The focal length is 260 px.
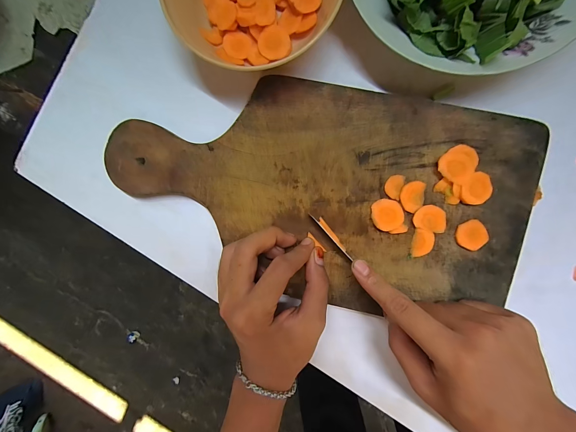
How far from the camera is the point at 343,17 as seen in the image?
0.775 ft

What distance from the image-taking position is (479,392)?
0.158 meters

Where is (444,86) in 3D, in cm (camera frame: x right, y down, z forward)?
(14.2, -11.8, 23.3)

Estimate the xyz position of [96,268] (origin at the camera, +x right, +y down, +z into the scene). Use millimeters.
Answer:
(-764, 208, 1027)

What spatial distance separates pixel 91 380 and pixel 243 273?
137.7cm

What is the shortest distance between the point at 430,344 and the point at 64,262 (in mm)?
1417

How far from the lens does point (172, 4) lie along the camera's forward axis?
209 millimetres

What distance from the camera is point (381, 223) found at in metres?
0.225

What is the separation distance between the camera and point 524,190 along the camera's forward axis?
21.9cm

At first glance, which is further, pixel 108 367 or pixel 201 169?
pixel 108 367

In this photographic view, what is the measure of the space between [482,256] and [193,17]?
328 mm

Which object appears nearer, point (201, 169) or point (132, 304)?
point (201, 169)

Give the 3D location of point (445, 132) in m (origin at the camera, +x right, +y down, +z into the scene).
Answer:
(0.135, -0.072, 0.222)

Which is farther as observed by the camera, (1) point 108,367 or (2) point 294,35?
(1) point 108,367

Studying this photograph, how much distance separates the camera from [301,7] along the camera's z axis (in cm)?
22.3

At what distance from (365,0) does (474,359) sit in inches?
10.45

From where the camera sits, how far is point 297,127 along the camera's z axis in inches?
9.13

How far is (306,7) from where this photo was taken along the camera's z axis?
8.80 inches

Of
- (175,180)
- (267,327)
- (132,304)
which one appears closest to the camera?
(267,327)

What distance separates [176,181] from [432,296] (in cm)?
25.8

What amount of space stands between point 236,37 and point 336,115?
11.7 centimetres

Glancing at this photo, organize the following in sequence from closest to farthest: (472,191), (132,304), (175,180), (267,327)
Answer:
(267,327), (472,191), (175,180), (132,304)

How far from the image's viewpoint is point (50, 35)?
27.0 cm
